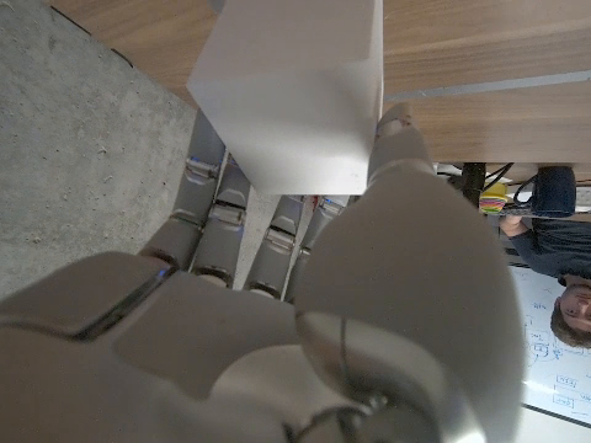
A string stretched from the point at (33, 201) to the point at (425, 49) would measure 497 mm.
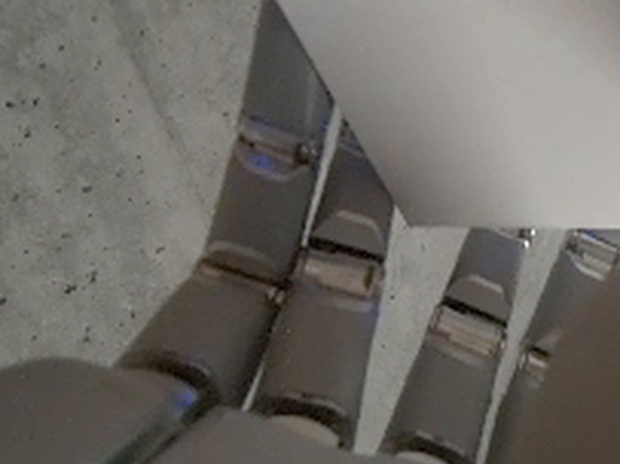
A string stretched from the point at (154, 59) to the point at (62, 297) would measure 160 mm.
